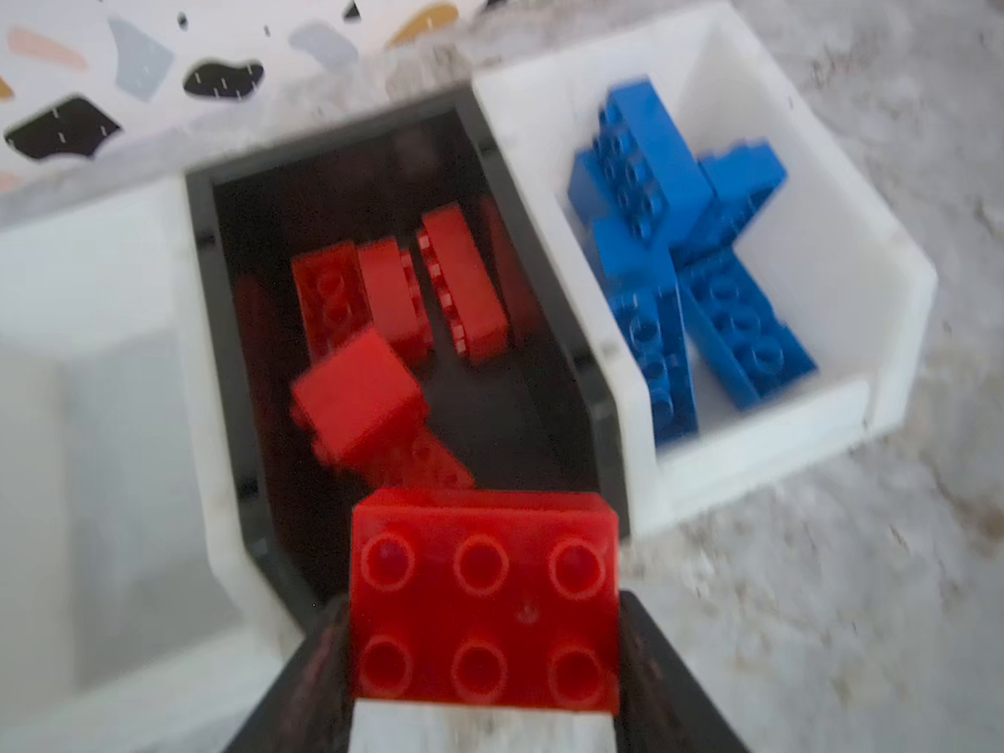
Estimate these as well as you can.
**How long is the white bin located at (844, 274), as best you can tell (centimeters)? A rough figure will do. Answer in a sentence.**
The maximum extent of the white bin located at (844, 274) is roughly 19 cm.

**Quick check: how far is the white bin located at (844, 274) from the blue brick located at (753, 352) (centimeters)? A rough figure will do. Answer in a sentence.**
The straight-line distance between the white bin located at (844, 274) and the blue brick located at (753, 352) is 4 cm.

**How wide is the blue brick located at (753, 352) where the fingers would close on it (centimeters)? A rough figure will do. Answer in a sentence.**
The span of the blue brick located at (753, 352) from edge to edge is 4 cm.

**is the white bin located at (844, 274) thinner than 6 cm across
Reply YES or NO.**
NO

